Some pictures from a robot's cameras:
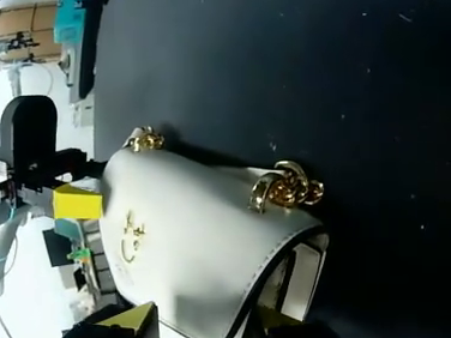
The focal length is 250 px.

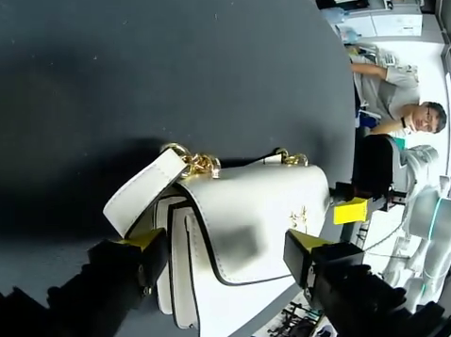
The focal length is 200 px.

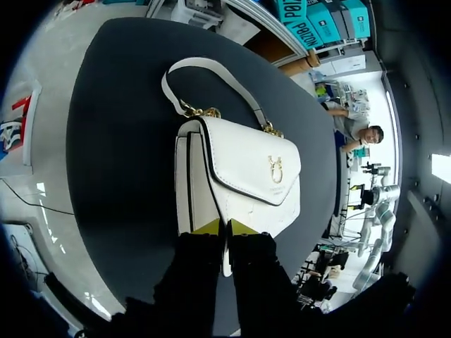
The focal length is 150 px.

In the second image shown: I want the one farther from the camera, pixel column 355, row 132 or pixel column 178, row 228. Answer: Pixel column 355, row 132.
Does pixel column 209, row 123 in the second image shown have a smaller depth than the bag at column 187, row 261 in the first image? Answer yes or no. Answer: No.
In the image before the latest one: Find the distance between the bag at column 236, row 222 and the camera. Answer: Around 11.0 cm.
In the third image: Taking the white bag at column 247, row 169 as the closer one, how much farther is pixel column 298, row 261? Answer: Around 27.6 cm.
